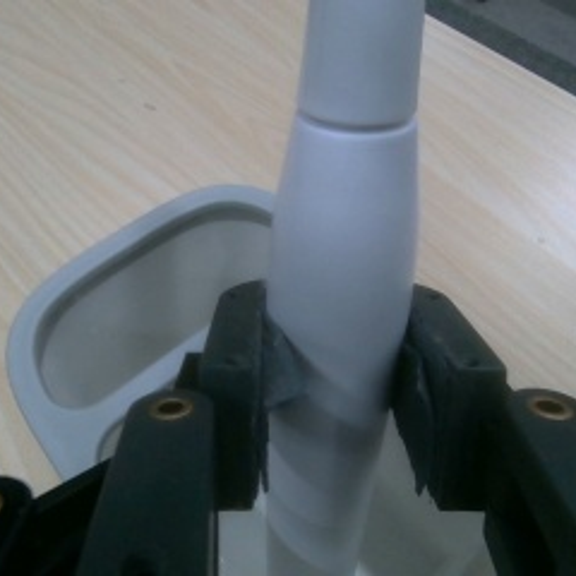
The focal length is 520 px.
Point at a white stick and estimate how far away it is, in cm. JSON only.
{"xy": [346, 212], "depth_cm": 7.6}
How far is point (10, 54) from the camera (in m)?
0.338
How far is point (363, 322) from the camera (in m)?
0.084
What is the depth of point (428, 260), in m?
0.259
